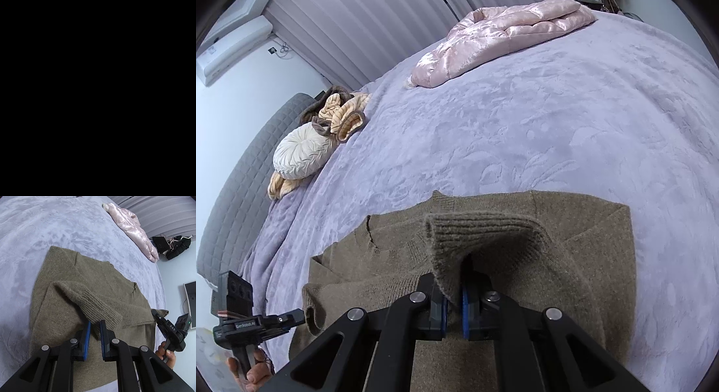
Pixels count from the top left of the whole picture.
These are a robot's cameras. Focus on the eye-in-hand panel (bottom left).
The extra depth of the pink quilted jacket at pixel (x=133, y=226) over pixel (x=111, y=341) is 384 mm.
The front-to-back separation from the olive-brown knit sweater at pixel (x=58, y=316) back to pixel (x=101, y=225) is 176 mm.
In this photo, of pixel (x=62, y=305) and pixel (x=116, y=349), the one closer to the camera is pixel (x=116, y=349).
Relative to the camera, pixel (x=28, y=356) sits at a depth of 80 mm.
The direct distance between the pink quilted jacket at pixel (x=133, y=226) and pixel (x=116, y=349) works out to 663 mm.
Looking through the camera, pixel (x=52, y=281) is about 125 mm away.
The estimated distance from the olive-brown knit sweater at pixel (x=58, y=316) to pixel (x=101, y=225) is 352 mm.
